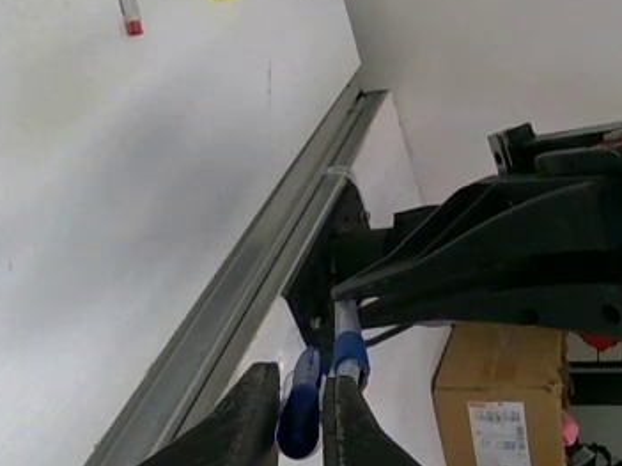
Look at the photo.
The range from the camera to point <465, 344> is 101.1 cm.
The direct distance between point <465, 344> and point <112, 303> works out to 71.0 cm.
The depth of point <94, 29> is 41.4 cm.
Relative to the camera, point <172, 121> sits at a depth of 47.4 cm.
Between point <112, 303> and point <202, 139>, the one that lies farther from the camera is point <202, 139>.
Measured from the camera, point <261, 335> is 53.4 cm away.
A straight line from point <261, 335> to point <172, 121> would be 17.3 cm long.
The z-distance from the camera to point <413, 215> is 61.6 cm.
